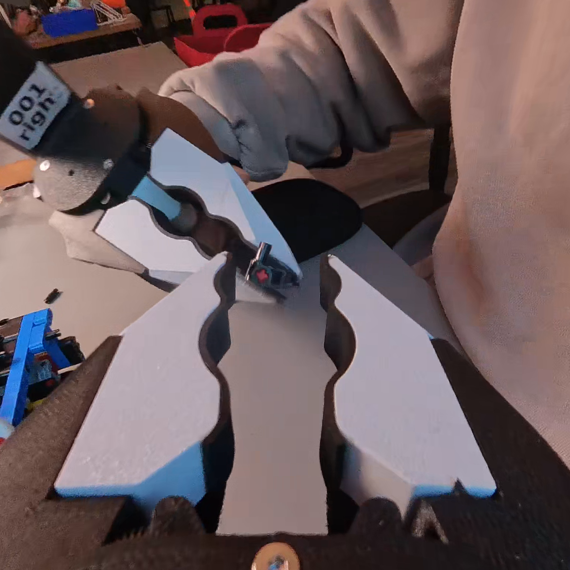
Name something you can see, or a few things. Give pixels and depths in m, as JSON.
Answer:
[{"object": "grey table", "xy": [10, 283], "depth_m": 0.387}]

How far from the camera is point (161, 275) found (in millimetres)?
187

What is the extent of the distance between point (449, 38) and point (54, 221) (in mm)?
280

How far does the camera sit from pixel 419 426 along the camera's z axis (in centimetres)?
7.3

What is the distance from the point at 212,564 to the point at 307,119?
1.145 ft

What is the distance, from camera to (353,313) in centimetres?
10.3

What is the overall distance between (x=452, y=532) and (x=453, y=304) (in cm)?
21.7

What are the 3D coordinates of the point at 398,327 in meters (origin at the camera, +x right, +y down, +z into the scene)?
(0.028, 0.011, 0.098)

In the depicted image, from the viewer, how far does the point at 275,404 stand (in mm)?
237

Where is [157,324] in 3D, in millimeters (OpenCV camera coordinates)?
(-31, 10, 97)

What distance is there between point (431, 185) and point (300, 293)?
581 millimetres

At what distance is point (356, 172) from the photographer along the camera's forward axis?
6.464 feet

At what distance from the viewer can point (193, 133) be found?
19.7 cm

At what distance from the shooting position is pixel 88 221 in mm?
204

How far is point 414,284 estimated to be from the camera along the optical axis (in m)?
0.303
